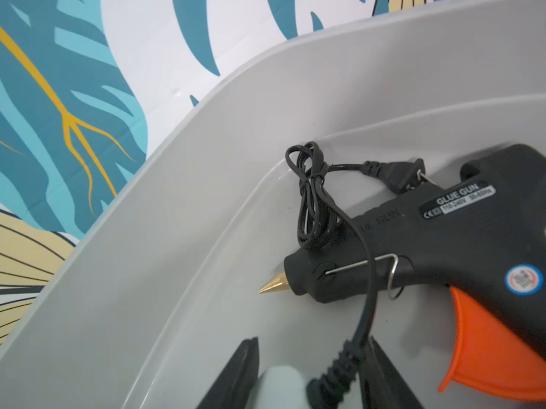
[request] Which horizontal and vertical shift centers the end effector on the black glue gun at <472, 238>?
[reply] Roughly 7.5 cm right and 2.8 cm up.
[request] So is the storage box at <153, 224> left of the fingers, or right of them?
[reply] Looks like left.
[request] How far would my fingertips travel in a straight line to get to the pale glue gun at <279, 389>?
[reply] Distance is 2.4 cm.
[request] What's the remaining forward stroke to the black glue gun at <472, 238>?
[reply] Roughly 3.2 cm.
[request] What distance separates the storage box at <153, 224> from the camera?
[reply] 16.9 cm or so.
